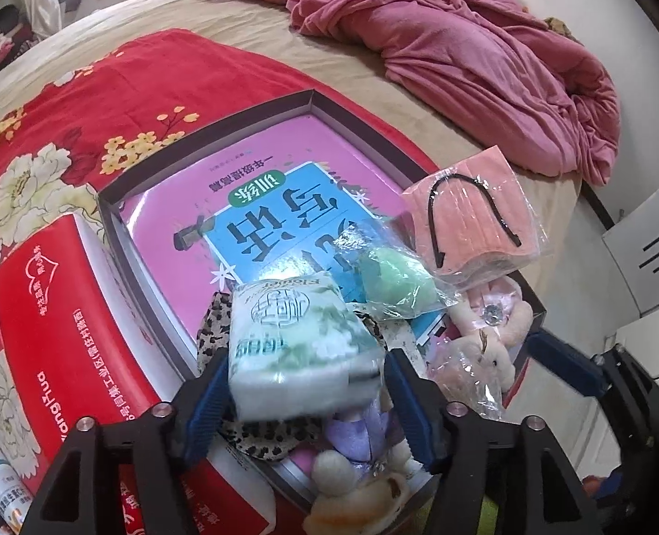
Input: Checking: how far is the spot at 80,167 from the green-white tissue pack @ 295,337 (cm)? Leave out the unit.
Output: 30.1
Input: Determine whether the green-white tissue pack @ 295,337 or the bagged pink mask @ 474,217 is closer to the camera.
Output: green-white tissue pack
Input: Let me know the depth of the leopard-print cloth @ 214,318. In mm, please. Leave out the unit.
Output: 136
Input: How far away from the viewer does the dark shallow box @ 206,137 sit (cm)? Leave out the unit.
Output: 20.8
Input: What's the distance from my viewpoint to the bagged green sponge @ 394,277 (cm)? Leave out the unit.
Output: 15.6
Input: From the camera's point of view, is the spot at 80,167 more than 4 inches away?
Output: yes
